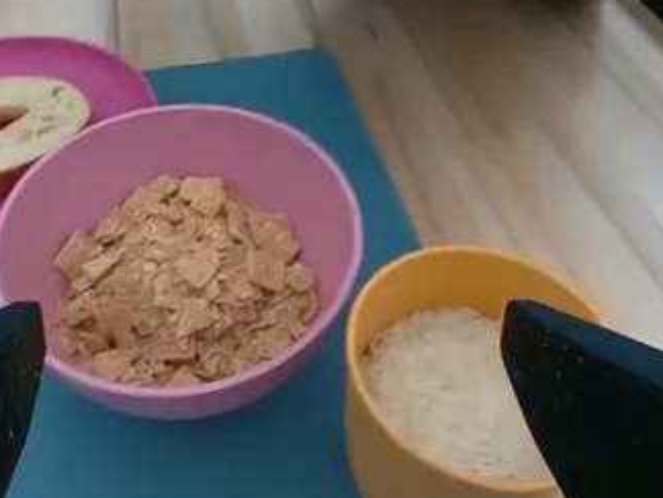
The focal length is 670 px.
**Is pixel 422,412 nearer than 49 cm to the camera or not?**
Yep.

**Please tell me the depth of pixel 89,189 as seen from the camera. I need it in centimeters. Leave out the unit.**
30.4

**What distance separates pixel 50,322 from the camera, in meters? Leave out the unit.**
0.275

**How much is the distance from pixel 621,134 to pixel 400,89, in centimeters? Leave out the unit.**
13.4

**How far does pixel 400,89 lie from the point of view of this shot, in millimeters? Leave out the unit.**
446

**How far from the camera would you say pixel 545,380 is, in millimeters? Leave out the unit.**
103

